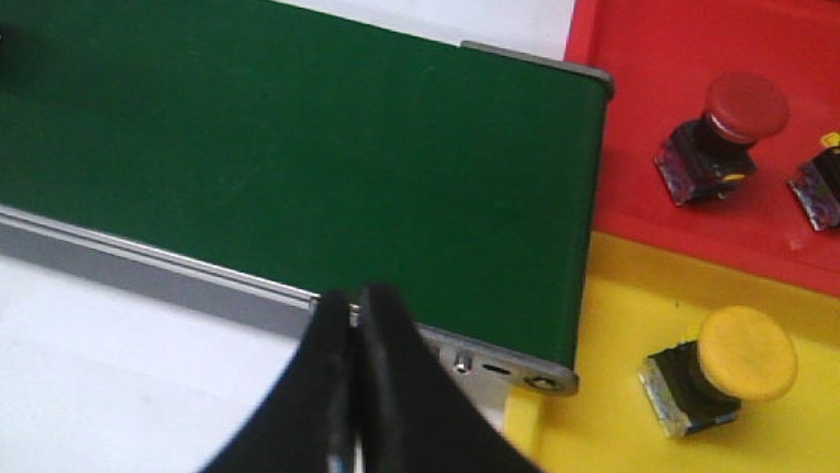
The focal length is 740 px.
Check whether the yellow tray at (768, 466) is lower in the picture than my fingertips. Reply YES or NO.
YES.
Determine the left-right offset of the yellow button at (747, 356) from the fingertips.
Measured sideways from the fingers, the position of the yellow button at (747, 356) is 14.9 cm right.
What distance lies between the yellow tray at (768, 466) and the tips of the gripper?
The straight-line distance between the gripper tips and the yellow tray at (768, 466) is 31.1 cm.
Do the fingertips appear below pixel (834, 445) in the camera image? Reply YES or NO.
NO.
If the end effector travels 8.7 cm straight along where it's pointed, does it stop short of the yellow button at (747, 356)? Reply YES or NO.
YES.
